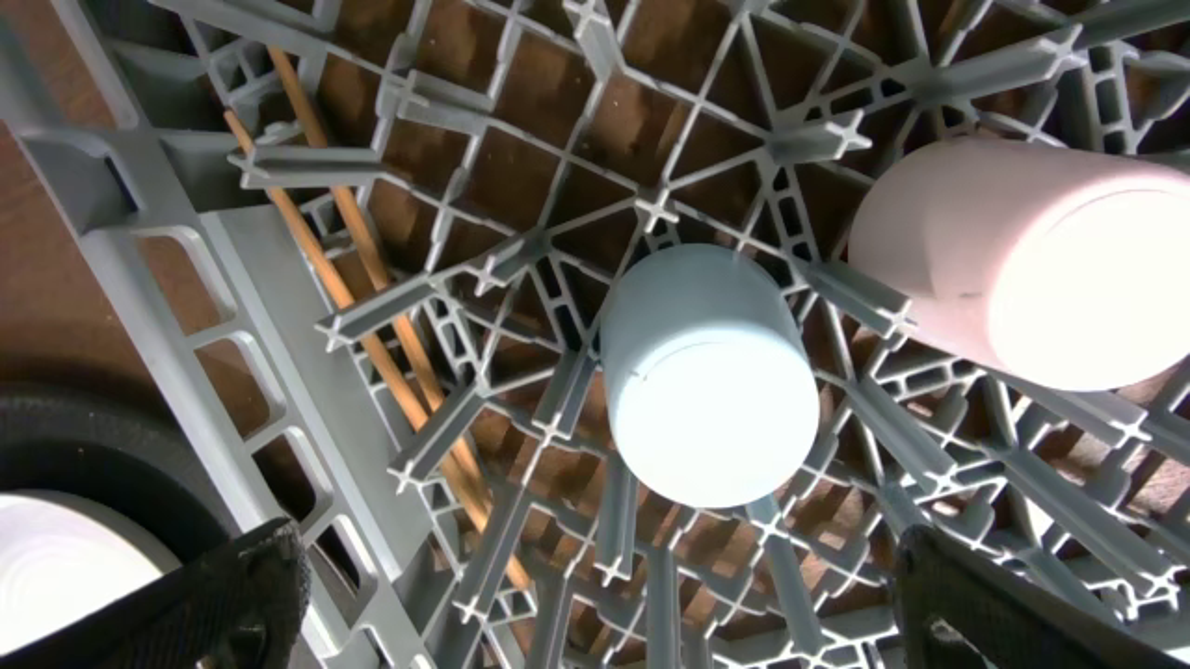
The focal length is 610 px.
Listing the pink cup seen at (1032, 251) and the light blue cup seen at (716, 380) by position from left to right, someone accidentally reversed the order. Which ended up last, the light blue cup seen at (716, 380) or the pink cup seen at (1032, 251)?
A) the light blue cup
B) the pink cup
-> A
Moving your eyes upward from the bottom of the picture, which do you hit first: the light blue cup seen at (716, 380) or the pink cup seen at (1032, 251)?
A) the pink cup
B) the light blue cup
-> B
